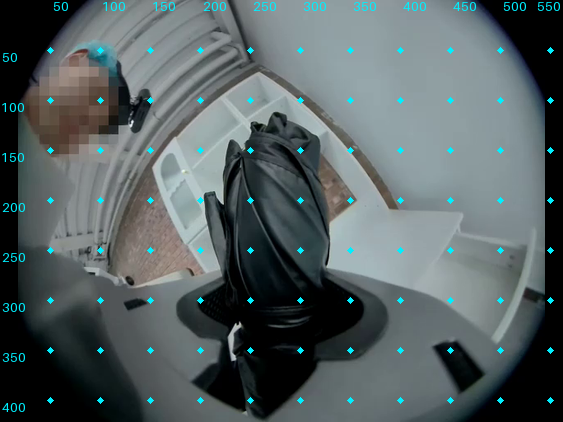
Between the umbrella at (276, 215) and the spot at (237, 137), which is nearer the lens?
The umbrella at (276, 215).

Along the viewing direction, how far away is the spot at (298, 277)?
76 mm.

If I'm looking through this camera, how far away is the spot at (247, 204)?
79 mm.

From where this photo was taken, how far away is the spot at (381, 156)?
661 mm.

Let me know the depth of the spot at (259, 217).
77 mm.

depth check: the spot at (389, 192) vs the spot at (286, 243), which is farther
The spot at (389, 192).

